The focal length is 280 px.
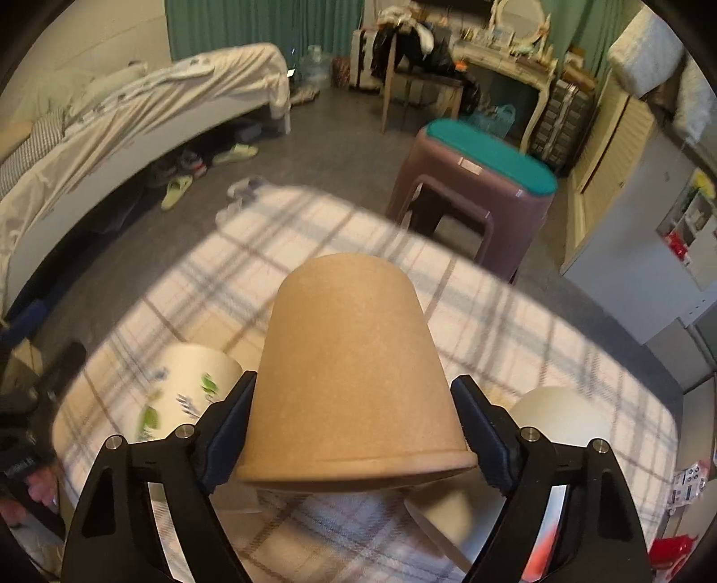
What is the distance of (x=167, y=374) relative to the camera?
10.6 cm

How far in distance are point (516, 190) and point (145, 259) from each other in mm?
1199

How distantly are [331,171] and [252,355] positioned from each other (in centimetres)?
119.8

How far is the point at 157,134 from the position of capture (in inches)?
30.53

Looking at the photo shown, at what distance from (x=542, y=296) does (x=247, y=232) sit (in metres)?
1.018

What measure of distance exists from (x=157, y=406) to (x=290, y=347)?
7.4cm

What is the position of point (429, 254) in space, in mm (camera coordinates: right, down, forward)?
(60, -39, 226)

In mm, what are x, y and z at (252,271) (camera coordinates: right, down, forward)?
(-84, -24, 208)

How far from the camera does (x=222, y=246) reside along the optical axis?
0.221 m

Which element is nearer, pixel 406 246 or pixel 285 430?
pixel 285 430

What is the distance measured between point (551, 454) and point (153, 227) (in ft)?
4.437

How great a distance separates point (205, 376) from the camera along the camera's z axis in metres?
0.114

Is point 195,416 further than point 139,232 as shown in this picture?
No

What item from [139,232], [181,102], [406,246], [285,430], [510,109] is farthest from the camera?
[510,109]

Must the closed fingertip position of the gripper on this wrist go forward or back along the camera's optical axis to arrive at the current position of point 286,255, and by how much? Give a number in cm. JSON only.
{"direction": "forward", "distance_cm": 8.8}

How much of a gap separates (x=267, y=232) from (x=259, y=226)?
0.50 inches

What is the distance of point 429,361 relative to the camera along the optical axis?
3.65 inches

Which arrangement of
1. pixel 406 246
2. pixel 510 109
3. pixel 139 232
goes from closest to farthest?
pixel 406 246 < pixel 139 232 < pixel 510 109

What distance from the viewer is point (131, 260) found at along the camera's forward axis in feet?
2.735

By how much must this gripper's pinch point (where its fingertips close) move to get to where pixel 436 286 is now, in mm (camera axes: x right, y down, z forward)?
(59, -48, 79)

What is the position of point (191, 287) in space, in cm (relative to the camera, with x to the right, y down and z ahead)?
(-13.6, -1.1, 19.6)

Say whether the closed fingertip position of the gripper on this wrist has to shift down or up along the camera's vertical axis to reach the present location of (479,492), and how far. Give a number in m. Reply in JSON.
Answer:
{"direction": "down", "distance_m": 0.040}

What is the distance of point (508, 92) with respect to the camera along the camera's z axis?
1394 millimetres

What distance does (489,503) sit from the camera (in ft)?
0.251

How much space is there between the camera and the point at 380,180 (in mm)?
1163

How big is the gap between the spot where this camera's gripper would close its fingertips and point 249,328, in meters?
0.095
